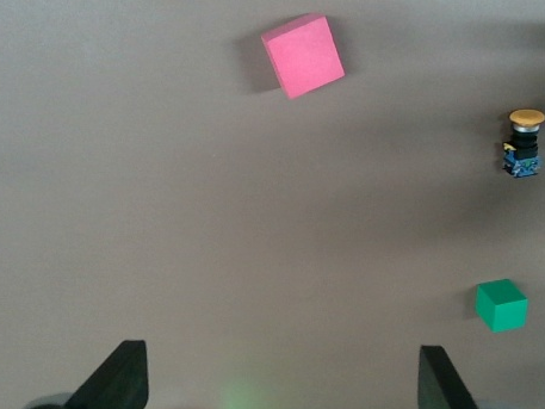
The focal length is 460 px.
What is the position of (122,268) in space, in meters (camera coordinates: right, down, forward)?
(-0.181, 0.078, 0.577)

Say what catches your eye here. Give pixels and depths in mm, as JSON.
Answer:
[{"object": "button", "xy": [524, 142], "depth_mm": 531}]

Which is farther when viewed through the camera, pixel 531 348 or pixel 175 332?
pixel 531 348

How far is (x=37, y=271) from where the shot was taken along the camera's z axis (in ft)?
1.86

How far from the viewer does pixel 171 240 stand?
1.862ft

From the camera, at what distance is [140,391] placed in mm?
151

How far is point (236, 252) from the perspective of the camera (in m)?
0.58

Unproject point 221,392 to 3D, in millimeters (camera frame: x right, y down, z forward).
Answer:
(-73, 273, 681)

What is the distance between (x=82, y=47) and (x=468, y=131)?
438 mm

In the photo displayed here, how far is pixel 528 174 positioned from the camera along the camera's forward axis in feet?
1.80

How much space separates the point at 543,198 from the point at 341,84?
0.33 m

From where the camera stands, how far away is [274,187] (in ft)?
1.81

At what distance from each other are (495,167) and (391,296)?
22.5 centimetres

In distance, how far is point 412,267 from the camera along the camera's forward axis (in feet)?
2.05

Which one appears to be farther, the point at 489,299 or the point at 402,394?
the point at 402,394

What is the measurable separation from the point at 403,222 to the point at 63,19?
44.3cm

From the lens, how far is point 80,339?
615 mm

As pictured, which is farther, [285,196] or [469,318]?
[469,318]
